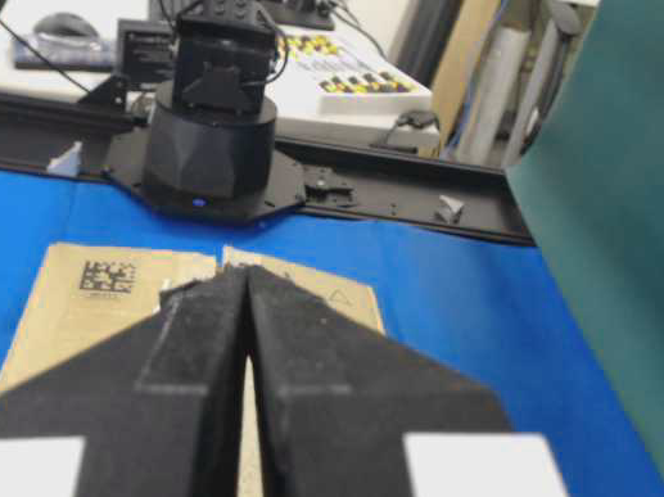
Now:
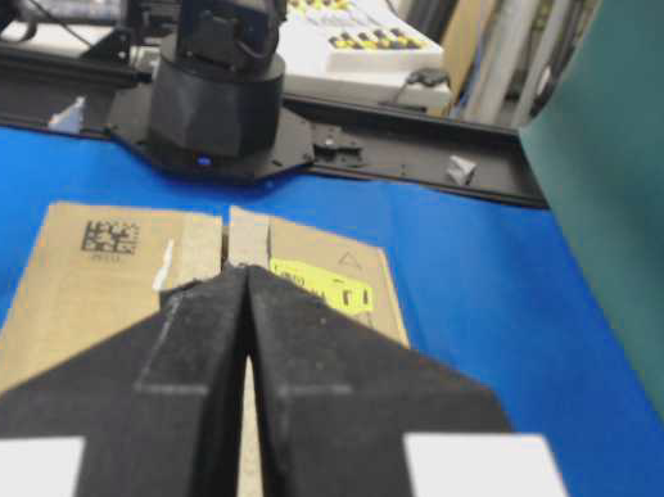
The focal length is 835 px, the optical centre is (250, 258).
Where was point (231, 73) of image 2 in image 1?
[226, 117]
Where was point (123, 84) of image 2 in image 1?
[120, 128]
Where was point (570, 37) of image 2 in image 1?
[557, 79]
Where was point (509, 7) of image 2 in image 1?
[497, 49]
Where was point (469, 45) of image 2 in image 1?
[458, 87]
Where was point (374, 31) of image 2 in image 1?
[364, 75]
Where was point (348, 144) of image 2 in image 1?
[339, 185]
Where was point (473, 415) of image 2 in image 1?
on the gripper
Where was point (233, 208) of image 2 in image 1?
[226, 248]
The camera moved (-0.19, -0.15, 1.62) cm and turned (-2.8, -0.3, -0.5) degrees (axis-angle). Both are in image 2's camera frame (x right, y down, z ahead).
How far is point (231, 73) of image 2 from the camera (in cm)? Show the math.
Match in image 1: (226, 117)
Lens distortion: small
Corrected for the turn = (226, 117) rotated by (2.8, 0.3, 0.5) degrees = (232, 74)
Shift in x = 232 − 231 = 1 px, too small to triangulate
Depth ≈ 73.0 cm
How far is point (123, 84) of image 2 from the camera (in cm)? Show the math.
Match in image 1: (120, 128)
Lens distortion: small
Corrected for the turn = (120, 128) rotated by (2.8, 0.3, 0.5) degrees = (125, 85)
Shift in x = 125 − 123 = 2 px, too small to triangulate
Depth ≈ 91.6 cm
